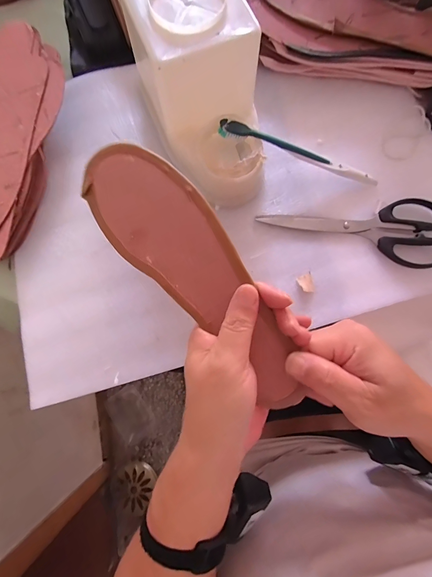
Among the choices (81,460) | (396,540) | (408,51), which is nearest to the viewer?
(396,540)

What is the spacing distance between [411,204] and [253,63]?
22.6 cm

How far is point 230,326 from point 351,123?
1.005ft

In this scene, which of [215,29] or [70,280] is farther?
[70,280]

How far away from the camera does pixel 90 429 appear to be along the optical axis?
2.715ft

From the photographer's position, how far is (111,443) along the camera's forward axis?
0.900 meters

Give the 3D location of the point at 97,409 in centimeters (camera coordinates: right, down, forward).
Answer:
(-35.4, 36.0, 89.3)

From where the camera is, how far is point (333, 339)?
0.224 metres

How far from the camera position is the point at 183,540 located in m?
0.245

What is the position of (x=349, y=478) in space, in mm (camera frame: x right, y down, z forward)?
(145, 206, 326)

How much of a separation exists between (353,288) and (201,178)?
20.1cm

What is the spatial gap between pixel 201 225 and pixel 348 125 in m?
0.256

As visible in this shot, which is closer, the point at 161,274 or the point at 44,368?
the point at 161,274

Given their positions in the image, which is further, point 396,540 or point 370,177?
point 370,177

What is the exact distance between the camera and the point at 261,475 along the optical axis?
14.74 inches

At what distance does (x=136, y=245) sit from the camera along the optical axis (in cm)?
23.7

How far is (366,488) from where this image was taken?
0.312 m

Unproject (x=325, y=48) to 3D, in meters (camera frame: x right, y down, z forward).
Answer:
(0.123, -0.268, 0.336)

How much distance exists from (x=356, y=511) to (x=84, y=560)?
73.2 centimetres

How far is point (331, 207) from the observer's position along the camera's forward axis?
13.29 inches

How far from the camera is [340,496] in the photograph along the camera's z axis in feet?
1.012

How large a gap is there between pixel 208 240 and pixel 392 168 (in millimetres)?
260

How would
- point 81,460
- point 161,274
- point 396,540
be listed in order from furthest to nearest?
point 81,460
point 396,540
point 161,274
